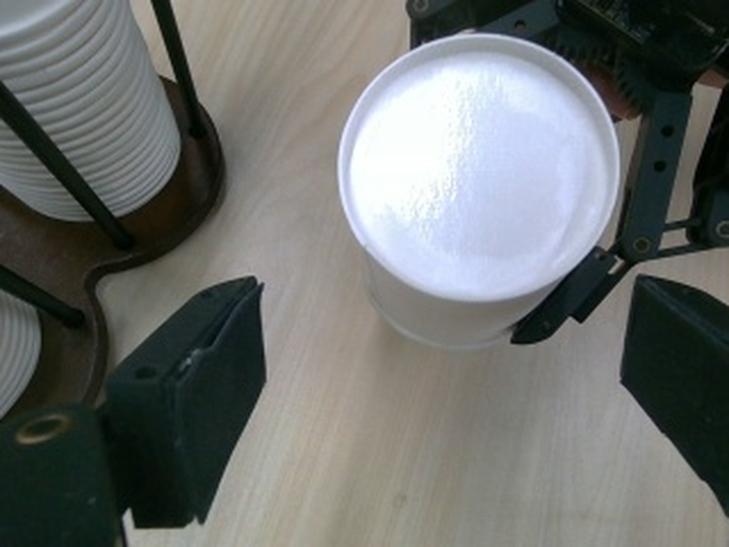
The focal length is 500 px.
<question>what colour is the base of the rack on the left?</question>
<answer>dark brown</answer>
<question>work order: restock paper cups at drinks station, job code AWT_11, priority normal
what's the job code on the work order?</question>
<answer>AWT_11</answer>
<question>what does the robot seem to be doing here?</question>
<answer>it seems to be handling a white cup, with another gripper holding it near the jaws.</answer>
<question>What distance separates the spot at column 329, row 99 from the cup seen at column 484, row 172, in mm? Number only.</question>
<answer>195</answer>
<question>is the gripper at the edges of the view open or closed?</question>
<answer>it's open, with its two jaws spread apart.</answer>
